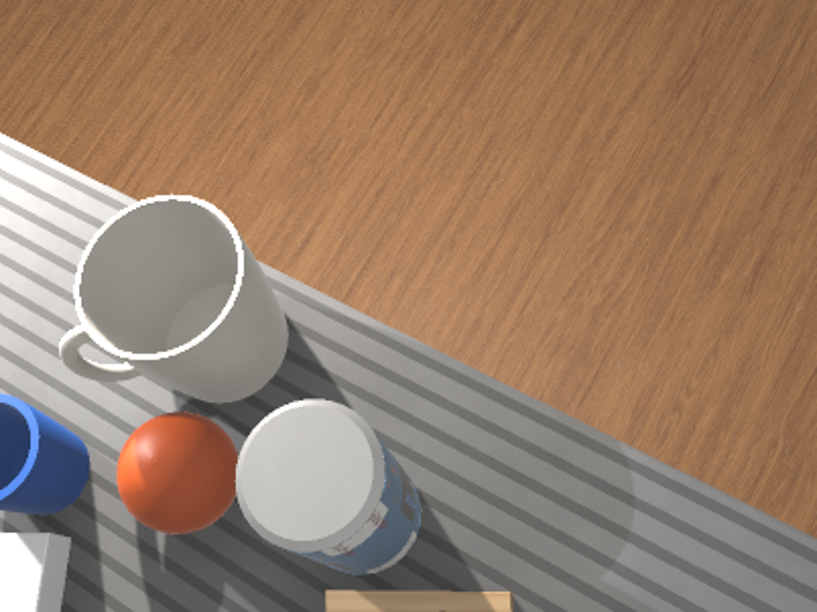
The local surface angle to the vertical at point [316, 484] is 90 deg.
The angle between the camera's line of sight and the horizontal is 66 deg.
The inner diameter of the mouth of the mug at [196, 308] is 0.086 m.
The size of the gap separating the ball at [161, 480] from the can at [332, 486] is 0.033 m.
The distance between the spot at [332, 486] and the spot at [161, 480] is 0.120 m.
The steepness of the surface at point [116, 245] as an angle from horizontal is 89 deg.
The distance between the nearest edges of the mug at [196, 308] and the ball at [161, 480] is 0.012 m.
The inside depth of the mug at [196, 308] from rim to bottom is 0.095 m.
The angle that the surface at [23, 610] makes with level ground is 0 deg.
